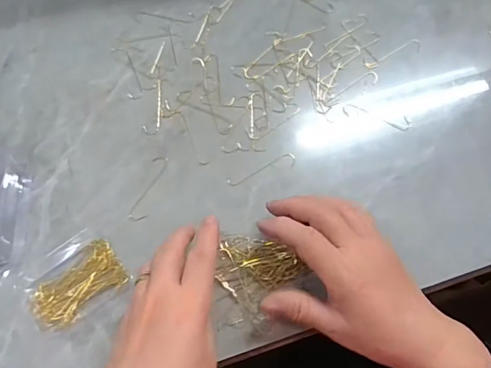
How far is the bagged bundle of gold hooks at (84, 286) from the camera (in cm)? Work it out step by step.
Edge pixels: (34, 316), (117, 255)
Actual size: about 8.1 cm
Size in the image = sqrt((117 - 34)^2 + (316 - 255)^2) = 103 px
Focal length: about 430 px
Distance from the camera = focal length * actual size / size in the image = 430 * 8.1 / 103 = 33.8 cm
